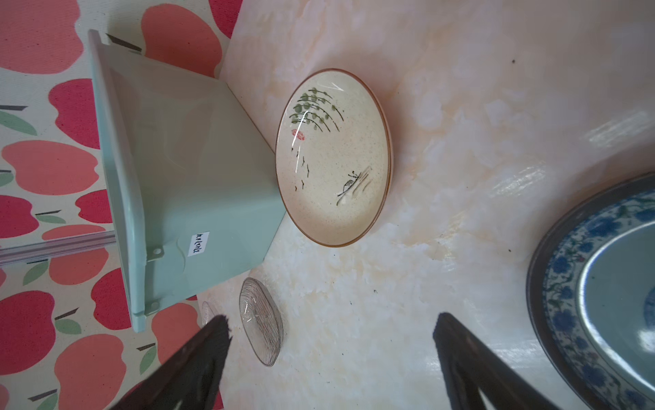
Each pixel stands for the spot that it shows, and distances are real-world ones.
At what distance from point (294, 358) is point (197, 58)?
0.564 m

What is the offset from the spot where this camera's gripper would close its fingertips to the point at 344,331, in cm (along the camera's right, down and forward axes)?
(1.8, 11.6, 20.7)

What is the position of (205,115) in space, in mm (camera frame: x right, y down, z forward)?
(-187, -111, 339)

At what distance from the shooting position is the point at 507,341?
0.582 ft

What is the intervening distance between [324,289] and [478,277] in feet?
0.642

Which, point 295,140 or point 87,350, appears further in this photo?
point 87,350

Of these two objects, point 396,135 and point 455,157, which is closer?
point 455,157

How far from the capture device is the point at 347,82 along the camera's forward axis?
226 millimetres

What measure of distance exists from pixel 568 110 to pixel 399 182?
12.2cm

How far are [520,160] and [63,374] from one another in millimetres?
1054

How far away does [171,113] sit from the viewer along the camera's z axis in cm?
30.0

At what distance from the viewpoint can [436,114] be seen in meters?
0.195

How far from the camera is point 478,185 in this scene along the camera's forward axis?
0.588 feet

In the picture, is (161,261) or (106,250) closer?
(161,261)

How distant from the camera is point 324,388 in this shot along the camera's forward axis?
34.5 cm

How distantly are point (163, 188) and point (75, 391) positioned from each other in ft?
2.628

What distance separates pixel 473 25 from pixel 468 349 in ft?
0.662

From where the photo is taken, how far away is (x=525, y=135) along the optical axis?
157 millimetres

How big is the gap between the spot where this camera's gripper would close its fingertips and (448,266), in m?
0.149

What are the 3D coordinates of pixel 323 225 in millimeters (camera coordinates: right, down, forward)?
(-10, 35, 286)

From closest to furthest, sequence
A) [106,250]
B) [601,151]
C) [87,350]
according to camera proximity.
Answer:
[601,151] → [87,350] → [106,250]

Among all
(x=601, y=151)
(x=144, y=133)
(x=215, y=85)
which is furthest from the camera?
(x=215, y=85)

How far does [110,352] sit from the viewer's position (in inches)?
26.38

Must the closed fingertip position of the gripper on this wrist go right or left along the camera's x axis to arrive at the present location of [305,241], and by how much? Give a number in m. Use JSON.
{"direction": "left", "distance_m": 0.038}

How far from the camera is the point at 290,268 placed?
1.232 ft

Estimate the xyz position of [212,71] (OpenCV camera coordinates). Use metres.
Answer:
(-0.257, -0.250, 0.495)

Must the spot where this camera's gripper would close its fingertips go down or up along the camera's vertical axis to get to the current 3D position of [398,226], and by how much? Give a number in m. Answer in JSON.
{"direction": "up", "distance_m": 0.021}
